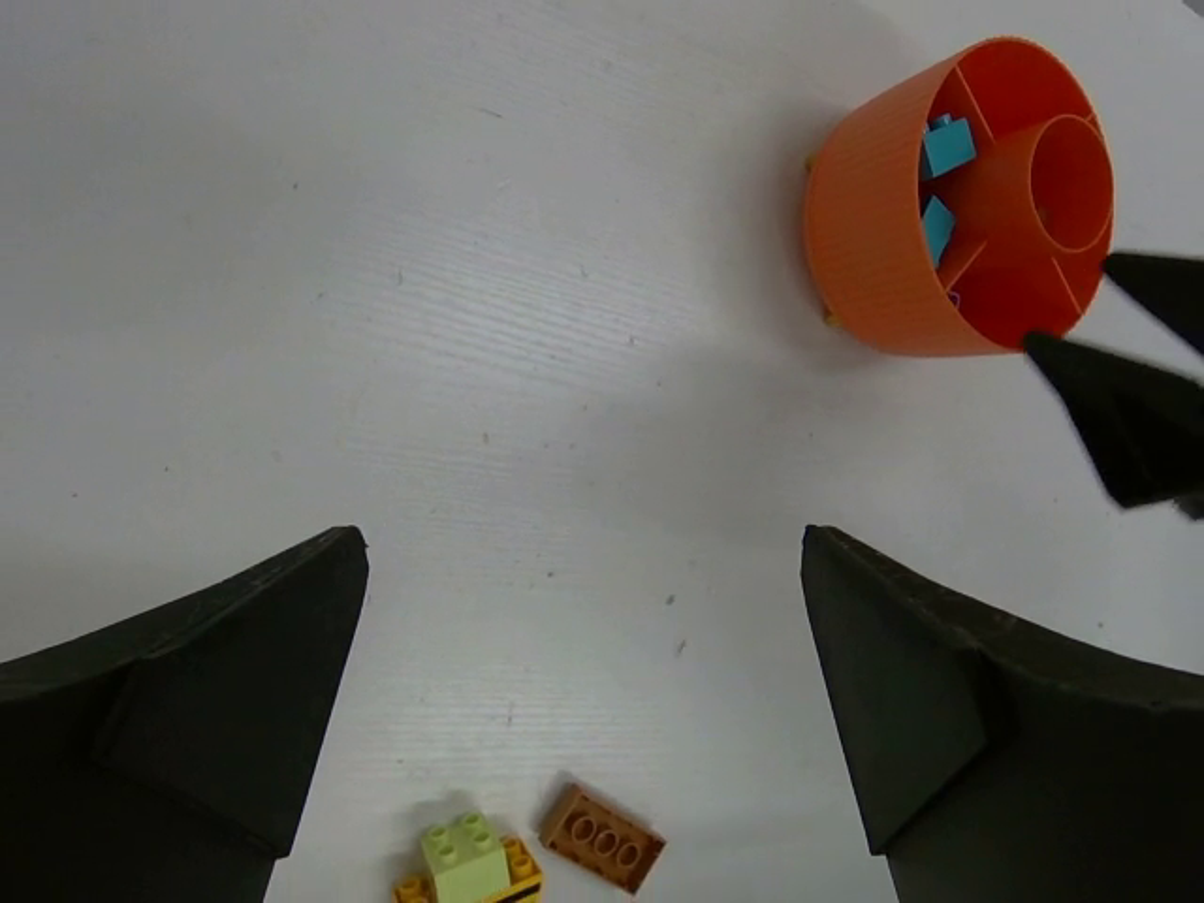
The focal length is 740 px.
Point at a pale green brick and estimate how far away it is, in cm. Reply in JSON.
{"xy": [461, 851], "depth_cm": 32.6}
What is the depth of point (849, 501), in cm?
44.3
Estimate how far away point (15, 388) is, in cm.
26.5
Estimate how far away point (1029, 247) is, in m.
0.351
